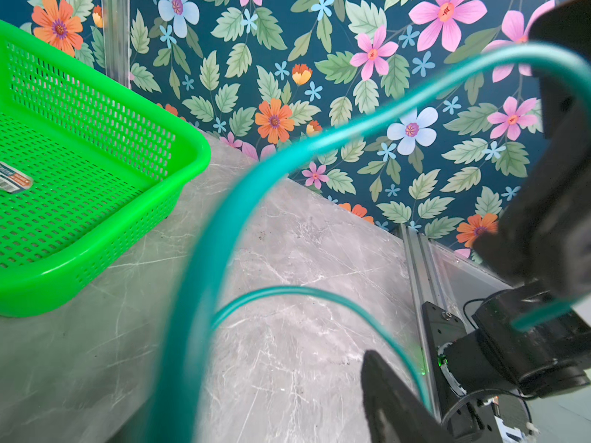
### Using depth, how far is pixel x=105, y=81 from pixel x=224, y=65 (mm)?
263 mm

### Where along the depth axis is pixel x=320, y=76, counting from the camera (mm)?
487 mm

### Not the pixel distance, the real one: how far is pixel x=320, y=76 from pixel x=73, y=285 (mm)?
487 mm

